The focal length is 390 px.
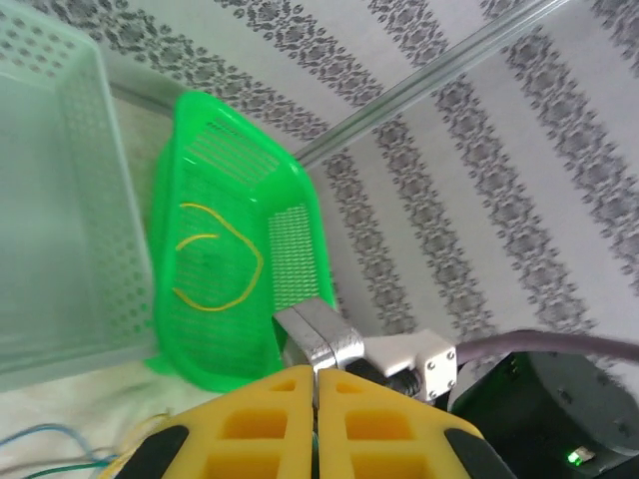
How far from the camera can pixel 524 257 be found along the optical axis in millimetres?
650

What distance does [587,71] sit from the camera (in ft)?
2.017

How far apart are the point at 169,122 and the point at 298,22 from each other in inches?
9.24

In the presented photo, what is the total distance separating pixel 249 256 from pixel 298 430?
20.86 inches

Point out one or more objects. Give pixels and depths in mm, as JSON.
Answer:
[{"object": "green basket", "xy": [200, 170], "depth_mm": 577}]

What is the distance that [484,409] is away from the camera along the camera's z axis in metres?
0.180

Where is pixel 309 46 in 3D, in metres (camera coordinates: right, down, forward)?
(-0.006, -0.303, 0.602)

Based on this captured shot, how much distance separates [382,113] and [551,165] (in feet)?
1.059

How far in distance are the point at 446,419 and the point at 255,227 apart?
0.577 m

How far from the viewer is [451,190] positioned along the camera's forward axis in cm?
72.4

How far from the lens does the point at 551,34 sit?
2.117 feet

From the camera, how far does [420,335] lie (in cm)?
15.2

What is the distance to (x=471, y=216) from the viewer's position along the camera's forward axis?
70.2 centimetres

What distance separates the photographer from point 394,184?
787 mm

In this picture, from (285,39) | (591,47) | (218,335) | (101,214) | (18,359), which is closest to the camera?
(18,359)

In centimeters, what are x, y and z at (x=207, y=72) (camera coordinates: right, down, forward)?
(-15.8, -25.5, 58.5)

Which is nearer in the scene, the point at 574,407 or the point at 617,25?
the point at 574,407

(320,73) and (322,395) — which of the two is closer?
(322,395)
